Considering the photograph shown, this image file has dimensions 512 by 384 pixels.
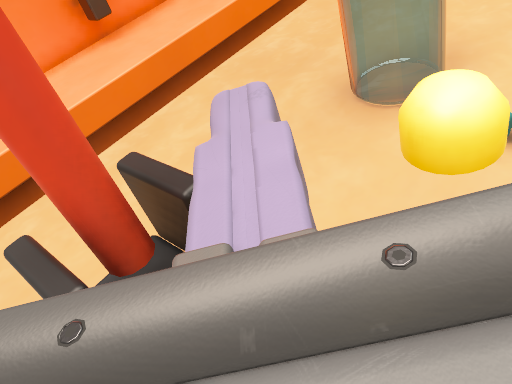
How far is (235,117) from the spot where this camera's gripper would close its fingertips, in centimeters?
2.2

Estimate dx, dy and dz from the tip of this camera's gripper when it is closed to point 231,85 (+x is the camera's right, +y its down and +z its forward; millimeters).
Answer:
(-30, -118, 441)

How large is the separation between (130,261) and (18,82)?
0.253 feet

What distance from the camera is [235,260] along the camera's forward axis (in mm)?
68

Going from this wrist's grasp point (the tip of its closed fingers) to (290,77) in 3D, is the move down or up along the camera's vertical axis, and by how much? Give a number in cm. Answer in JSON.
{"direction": "up", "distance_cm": 12.1}

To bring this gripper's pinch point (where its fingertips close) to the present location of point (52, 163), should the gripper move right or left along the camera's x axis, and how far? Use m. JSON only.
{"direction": "left", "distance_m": 0.061}

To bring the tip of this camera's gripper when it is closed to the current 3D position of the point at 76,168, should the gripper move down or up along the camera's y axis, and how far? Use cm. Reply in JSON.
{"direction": "down", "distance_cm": 2.0}

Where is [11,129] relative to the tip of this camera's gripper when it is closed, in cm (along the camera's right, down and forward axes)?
(-6.9, 1.0, -2.3)

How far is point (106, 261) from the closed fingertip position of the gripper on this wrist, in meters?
0.080

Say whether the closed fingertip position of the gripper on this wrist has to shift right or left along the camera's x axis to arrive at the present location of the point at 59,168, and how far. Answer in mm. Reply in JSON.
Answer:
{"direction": "left", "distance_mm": 60}

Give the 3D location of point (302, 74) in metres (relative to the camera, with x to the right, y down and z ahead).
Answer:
(0.060, -0.152, 0.557)

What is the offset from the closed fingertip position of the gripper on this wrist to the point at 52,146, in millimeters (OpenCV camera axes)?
(-60, 14, -16)

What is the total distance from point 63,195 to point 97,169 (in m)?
0.014

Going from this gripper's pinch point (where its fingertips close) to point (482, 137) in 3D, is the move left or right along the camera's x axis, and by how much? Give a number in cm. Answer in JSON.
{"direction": "right", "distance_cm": 7.6}

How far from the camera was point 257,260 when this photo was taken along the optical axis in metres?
0.066

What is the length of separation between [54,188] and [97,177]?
0.014m

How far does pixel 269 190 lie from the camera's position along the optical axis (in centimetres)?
9.7

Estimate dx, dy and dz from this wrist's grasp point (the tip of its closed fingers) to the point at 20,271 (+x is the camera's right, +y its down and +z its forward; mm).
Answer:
(-81, 57, 5)

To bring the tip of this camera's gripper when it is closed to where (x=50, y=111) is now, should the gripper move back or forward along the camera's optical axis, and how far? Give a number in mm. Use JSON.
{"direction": "back", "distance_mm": 19}

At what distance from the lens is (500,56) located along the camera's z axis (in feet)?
1.517
